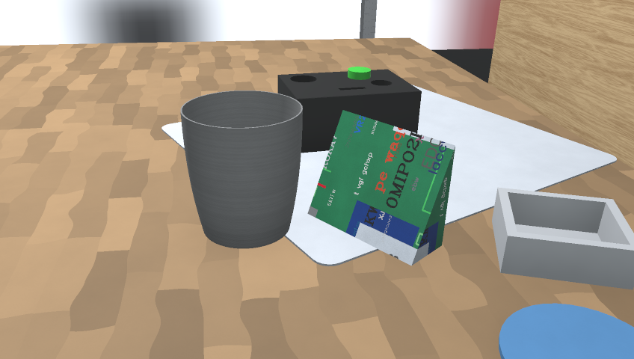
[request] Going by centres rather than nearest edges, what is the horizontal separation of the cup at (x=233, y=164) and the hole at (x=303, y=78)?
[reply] 25.0 centimetres
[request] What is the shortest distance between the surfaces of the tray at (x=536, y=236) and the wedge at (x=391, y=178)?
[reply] 4.5 centimetres
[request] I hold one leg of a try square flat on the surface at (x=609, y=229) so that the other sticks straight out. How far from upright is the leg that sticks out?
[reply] 90°
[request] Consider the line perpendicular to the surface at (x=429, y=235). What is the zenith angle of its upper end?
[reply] 90°
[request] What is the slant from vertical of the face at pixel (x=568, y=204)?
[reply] 0°
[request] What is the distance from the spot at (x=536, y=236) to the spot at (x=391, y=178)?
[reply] 11.8 centimetres
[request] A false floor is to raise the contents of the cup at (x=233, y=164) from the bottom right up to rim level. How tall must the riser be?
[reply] 10.1 centimetres
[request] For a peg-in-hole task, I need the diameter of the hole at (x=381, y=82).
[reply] 2.6 centimetres
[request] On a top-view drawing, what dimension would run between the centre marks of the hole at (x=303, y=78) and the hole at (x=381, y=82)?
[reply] 9.5 centimetres
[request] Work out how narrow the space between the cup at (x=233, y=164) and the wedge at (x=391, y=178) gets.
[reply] 2.0 centimetres
